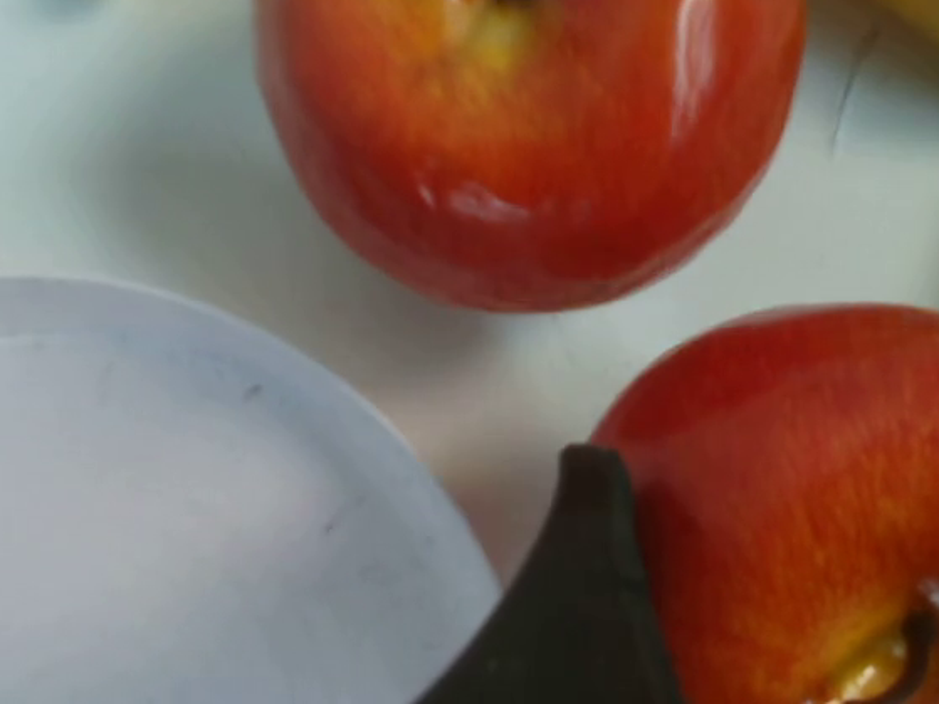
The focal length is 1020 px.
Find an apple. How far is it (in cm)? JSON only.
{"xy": [528, 94], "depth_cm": 13.1}
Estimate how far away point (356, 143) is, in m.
0.135
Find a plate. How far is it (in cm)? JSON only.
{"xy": [225, 535], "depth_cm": 20.4}
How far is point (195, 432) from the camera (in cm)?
20.2
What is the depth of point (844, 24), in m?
0.197
